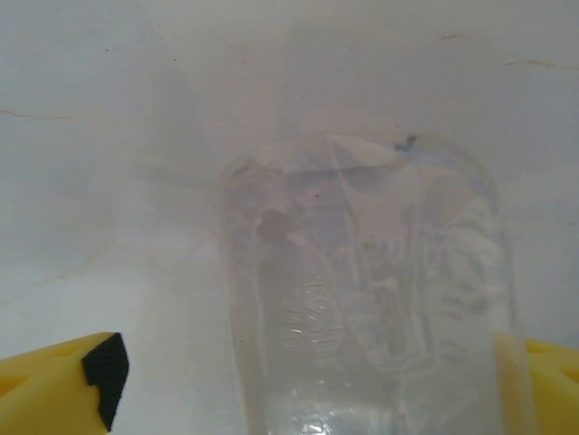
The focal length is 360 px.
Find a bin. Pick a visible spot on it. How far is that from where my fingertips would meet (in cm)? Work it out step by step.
Where the fingertips would meet: at (295, 349), depth ≈ 9.4 cm
Bin: at (371, 300), depth ≈ 14.0 cm
Forward = object depth − fingertip depth = 14.0 − 9.4 = 4.6 cm
Right of the fingertips ≈ 3.1 cm
Down from the fingertips ≈ -0.2 cm
Distance = √(forward² + right² + down²) = √(4.6² + 3.1² + (-0.2)²) = 5.6 cm
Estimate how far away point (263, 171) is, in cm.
14.0
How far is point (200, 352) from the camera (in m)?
0.13
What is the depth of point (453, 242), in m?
0.14
